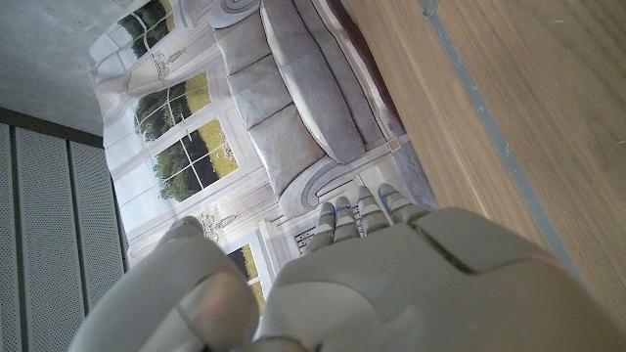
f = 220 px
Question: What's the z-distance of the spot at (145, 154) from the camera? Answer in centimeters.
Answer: 67.7 centimeters

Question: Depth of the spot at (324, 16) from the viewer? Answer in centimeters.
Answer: 64.3 centimeters

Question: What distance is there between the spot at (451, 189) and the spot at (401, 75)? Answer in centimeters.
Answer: 23.0 centimeters

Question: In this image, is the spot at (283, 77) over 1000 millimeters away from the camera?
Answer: no

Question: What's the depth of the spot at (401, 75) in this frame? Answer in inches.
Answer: 17.5 inches

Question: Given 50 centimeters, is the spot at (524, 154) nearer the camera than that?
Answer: yes

